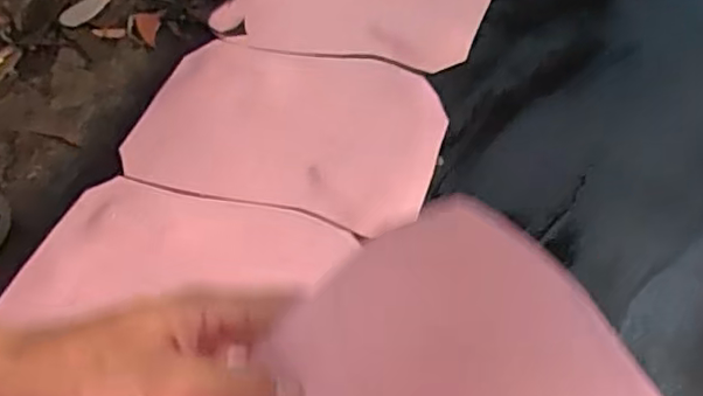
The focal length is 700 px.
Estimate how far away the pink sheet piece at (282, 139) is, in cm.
65.2
